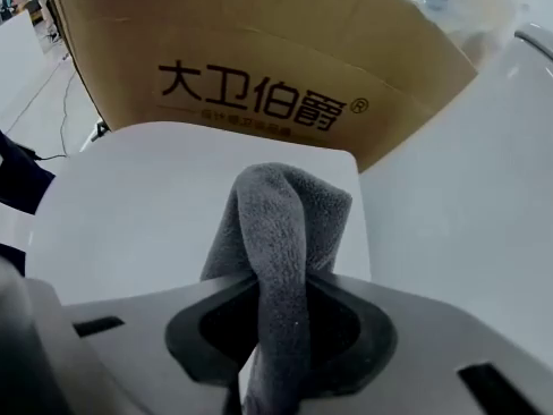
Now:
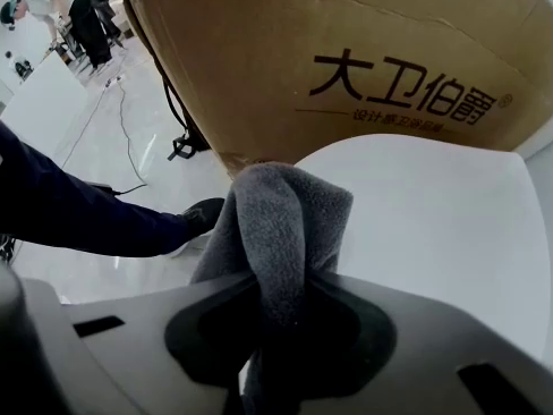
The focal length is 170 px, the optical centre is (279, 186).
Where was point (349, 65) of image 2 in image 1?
[183, 72]
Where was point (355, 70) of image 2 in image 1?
[188, 76]
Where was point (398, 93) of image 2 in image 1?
[230, 96]
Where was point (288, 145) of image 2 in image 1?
hidden
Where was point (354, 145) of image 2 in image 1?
[143, 127]
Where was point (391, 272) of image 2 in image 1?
[126, 213]
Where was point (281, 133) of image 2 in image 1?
hidden
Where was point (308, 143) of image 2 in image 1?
hidden
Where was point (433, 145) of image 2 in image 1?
[215, 132]
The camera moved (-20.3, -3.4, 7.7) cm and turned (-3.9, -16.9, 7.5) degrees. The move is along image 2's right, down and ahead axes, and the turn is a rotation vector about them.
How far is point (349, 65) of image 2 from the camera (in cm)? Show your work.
Same point in image 1: (183, 72)
Lens distortion: too large to triangulate
Estimated depth: about 18.5 cm
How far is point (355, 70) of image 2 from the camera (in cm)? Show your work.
Same point in image 1: (188, 76)
Lens distortion: too large to triangulate
Estimated depth: about 19.0 cm
